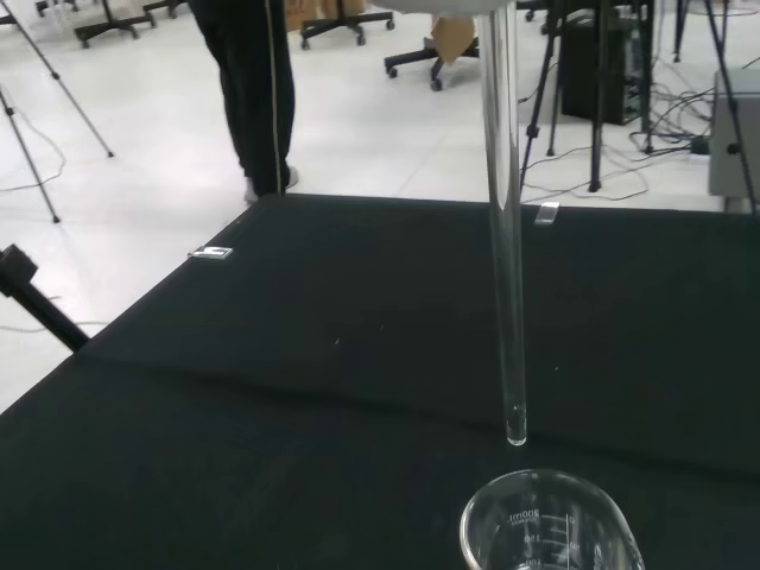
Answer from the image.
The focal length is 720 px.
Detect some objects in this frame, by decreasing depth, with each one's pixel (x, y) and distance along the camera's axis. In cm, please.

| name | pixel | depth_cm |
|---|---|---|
| black tripod | [310, 29] | 460.9 |
| office chair base | [429, 52] | 380.4 |
| cardboard box | [453, 37] | 328.4 |
| black computer tower | [624, 68] | 263.0 |
| clear glass beaker | [525, 519] | 32.9 |

